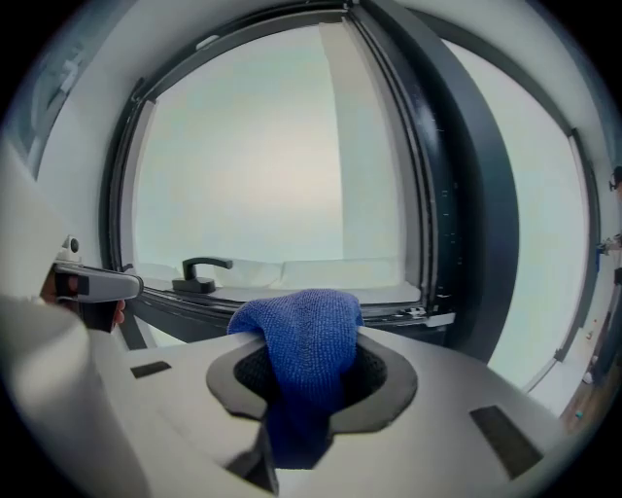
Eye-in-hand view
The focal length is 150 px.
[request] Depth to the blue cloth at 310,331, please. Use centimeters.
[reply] about 6.7 centimeters
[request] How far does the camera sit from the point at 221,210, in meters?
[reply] about 0.241 meters
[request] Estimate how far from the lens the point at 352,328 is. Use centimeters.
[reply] about 7.0 centimeters
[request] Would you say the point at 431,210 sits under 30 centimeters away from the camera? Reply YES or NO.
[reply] YES
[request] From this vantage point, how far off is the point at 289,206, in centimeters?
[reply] about 22.5 centimeters
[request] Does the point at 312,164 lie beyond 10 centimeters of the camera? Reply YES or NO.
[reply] YES
